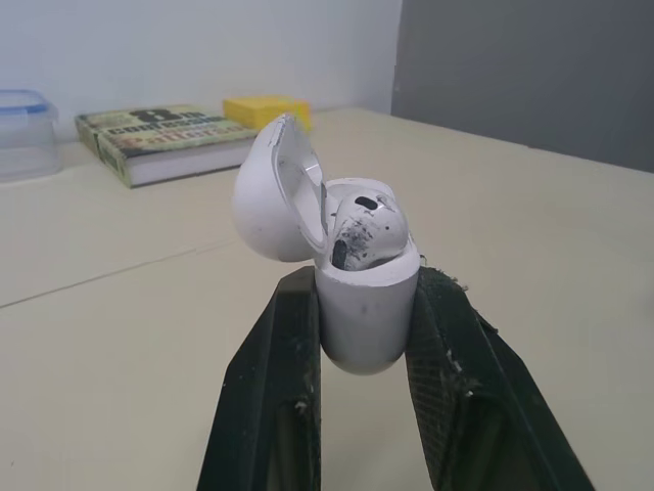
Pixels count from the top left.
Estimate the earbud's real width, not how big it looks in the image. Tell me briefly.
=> roughly 1.4 centimeters
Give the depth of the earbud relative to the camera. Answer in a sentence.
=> It's about 7.4 centimeters away.
